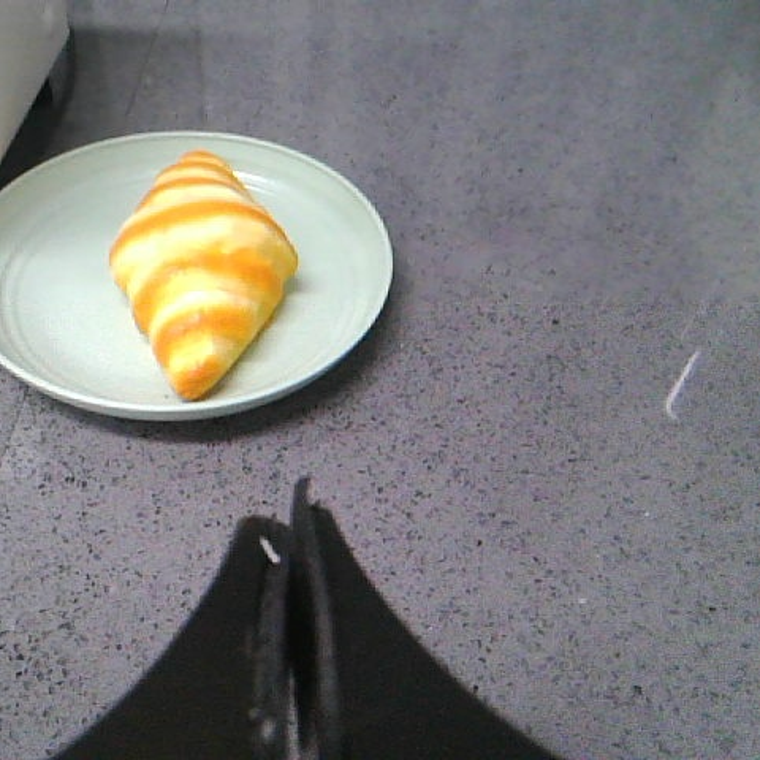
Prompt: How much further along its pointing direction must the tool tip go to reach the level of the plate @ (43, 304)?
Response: 24.9 centimeters.

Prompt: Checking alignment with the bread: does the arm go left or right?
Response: Left.

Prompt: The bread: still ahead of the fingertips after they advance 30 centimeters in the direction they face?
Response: No.

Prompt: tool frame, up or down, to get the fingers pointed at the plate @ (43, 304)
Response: Down.

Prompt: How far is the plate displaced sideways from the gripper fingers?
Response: Left 11.1 centimeters.

